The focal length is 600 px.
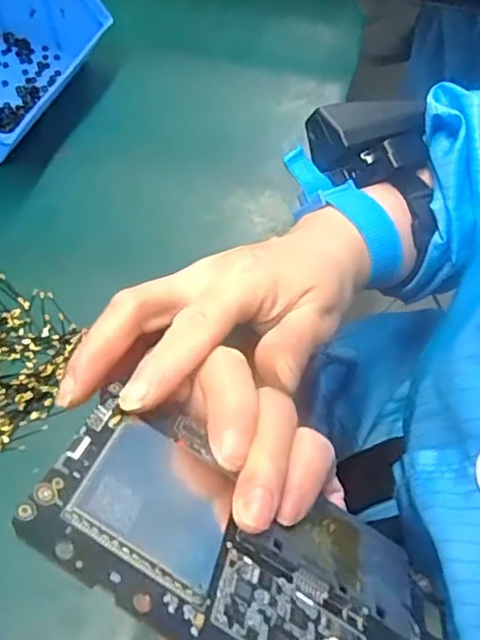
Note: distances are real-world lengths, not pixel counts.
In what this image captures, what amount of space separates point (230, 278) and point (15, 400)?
141 millimetres

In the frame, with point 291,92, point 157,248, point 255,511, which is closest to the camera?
point 255,511

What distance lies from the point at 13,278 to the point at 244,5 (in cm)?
28.3

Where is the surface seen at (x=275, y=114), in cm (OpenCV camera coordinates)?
(2.4, -14.1, 38.7)

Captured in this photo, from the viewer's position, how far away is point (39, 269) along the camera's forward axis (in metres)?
0.339

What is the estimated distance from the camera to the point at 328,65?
0.409m

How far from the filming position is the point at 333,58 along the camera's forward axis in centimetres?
41.0

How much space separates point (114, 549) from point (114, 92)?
32.3cm

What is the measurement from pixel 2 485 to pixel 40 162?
191mm

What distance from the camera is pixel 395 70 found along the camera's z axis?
0.835 m

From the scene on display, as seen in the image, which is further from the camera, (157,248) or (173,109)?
(173,109)

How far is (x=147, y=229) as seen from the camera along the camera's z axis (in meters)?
0.355

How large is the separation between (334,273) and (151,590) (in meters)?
0.142

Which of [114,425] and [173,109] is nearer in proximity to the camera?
[114,425]

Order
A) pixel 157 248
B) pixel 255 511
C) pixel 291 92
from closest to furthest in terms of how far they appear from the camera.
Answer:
1. pixel 255 511
2. pixel 157 248
3. pixel 291 92

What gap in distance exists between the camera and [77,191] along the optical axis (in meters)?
0.365

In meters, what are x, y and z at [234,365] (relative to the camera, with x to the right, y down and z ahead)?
(-0.002, 0.013, 0.213)

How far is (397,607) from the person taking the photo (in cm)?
19.6

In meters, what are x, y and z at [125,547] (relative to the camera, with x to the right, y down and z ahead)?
(-0.029, 0.055, 0.164)

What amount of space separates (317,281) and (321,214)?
6.1 cm

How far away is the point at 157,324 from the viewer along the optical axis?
0.235 m

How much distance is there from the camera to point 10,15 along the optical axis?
15.48 inches
